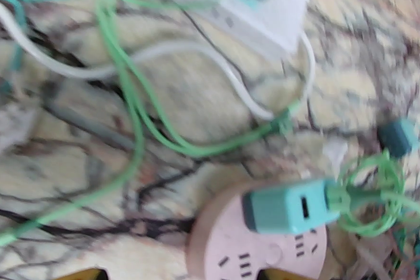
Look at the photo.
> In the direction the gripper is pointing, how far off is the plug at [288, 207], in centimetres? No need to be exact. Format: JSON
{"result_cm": 5}
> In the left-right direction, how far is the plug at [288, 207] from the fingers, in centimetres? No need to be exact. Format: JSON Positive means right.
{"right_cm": 6}
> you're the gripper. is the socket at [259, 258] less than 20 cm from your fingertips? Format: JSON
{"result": true}
